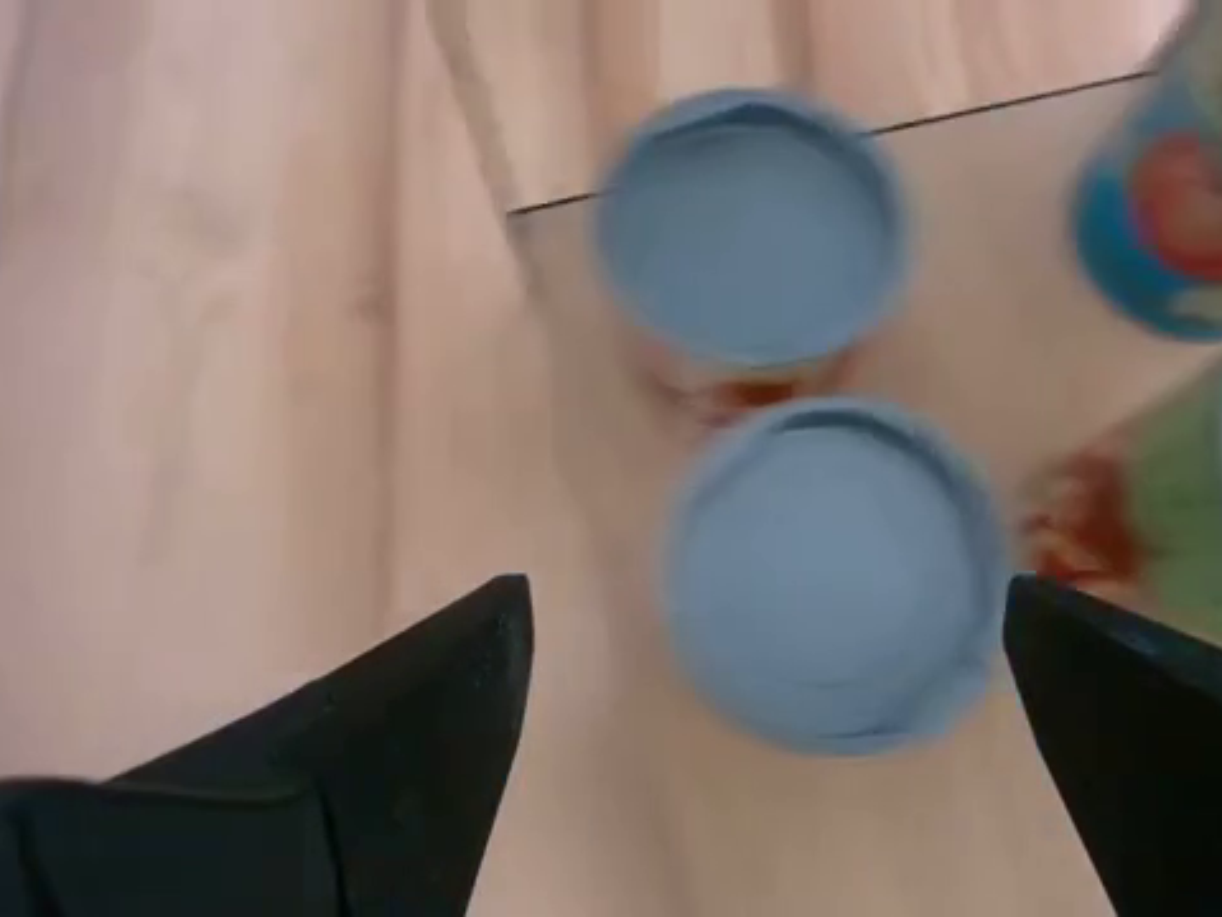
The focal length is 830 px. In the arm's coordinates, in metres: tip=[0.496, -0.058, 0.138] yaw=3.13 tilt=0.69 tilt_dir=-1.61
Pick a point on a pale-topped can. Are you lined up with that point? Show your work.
Pale-topped can: at (838, 574)
Where the gripper would land if lowered vertically: (759, 641)
Error right in the image ≈ 0.015 m
Error up in the image ≈ 0.012 m
Image right, in the arm's axes = (cos(yaw), sin(yaw)) = (cos(3.13), sin(3.13)) = (-1.000, 0.012)
Image up, in the arm's axes = (-sin(yaw), cos(yaw)) = (-0.012, -1.000)
Move = error right * image right + error up * image up = 0.015 * (-1.000, 0.012) + 0.012 * (-0.012, -1.000) = (-0.015, -0.012) m
Goal = tip + move = (0.496, -0.058) + (-0.015, -0.012) = (0.481, -0.070) m
Length of the move = sqrt((-0.015)^2 + (-0.012)^2) = 0.019 m
Lined up (within 0.02 m)? 0.019 < 0.02, so yes
